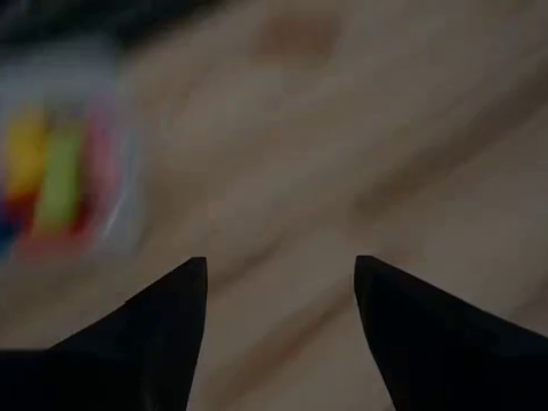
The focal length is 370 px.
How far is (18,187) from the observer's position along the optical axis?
0.925 ft

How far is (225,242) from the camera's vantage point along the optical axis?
31.5 cm

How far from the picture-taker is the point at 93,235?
0.945 ft

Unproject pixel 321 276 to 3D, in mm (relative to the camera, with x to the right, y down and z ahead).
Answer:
(39, 60, 312)

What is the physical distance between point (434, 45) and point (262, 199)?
24.8cm

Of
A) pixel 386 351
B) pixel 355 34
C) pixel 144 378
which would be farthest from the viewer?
pixel 355 34

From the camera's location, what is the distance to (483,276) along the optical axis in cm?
32.1

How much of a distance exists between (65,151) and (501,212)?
0.381m

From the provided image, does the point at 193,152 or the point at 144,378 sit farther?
the point at 193,152

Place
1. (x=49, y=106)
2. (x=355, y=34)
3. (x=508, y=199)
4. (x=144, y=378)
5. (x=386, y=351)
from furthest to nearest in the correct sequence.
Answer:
1. (x=355, y=34)
2. (x=508, y=199)
3. (x=49, y=106)
4. (x=386, y=351)
5. (x=144, y=378)

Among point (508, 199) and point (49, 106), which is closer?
point (49, 106)

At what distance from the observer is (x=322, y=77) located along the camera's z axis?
1.230ft

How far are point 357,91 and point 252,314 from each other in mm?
236

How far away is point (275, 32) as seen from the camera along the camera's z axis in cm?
38.9

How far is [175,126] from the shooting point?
347 millimetres

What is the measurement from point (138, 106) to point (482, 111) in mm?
335

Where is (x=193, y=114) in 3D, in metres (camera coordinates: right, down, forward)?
(-0.078, -0.087, 0.352)

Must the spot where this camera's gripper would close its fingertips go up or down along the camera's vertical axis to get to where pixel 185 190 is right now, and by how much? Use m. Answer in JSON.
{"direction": "up", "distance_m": 0.034}

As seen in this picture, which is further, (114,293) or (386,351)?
(114,293)

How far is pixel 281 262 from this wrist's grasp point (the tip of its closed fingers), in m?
0.206

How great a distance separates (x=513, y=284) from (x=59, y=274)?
14.94 inches

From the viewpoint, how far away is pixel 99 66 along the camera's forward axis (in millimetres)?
356

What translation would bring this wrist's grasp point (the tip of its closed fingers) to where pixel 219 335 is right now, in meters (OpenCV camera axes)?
(-0.045, 0.083, 0.181)

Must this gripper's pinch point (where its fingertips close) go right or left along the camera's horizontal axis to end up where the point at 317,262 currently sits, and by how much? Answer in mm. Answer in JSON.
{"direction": "right", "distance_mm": 35}

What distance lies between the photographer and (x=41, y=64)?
34.8 centimetres

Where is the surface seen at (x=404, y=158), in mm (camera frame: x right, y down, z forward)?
(120, -44, 352)

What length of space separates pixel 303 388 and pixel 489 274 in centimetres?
18.3
